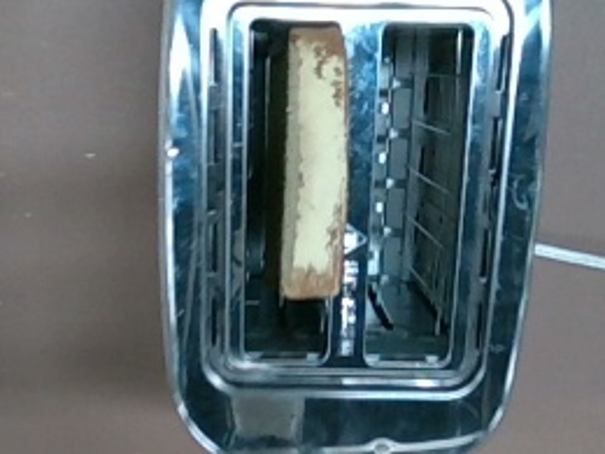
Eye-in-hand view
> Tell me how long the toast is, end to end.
At full length, the toast measures close to 10.3 cm.
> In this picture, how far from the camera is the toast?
The z-distance from the camera to the toast is 33.3 cm.
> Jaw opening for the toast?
The span of the toast from edge to edge is 2.4 cm.
